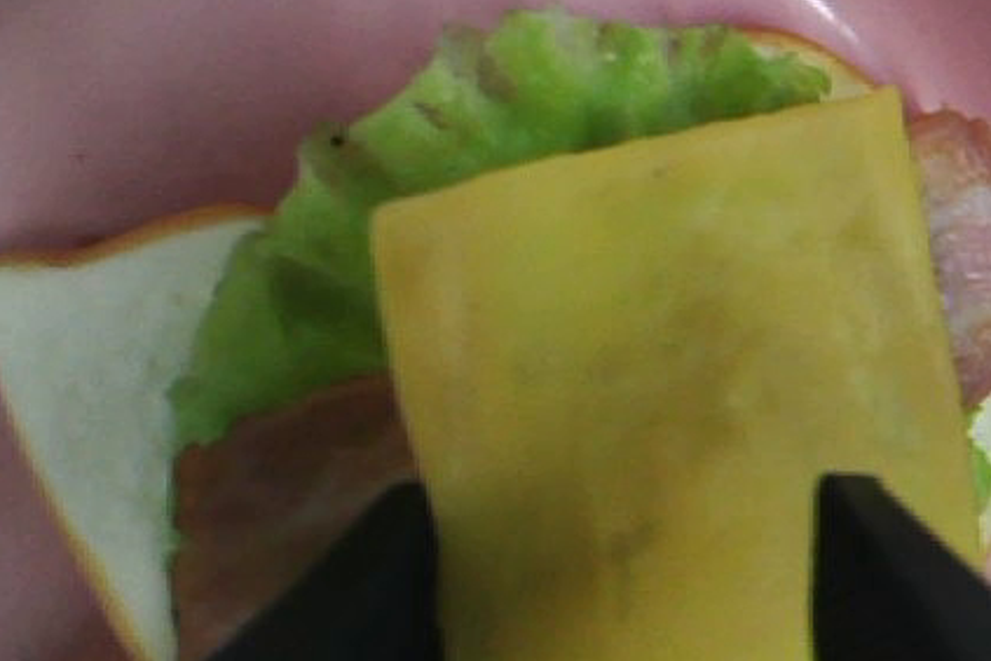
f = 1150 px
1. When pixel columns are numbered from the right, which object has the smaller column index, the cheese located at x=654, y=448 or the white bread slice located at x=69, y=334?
The cheese
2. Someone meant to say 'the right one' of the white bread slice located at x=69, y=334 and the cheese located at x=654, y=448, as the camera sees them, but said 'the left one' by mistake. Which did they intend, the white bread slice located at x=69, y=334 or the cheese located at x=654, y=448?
The cheese
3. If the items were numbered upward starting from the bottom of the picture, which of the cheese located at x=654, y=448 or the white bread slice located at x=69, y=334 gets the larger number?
The white bread slice
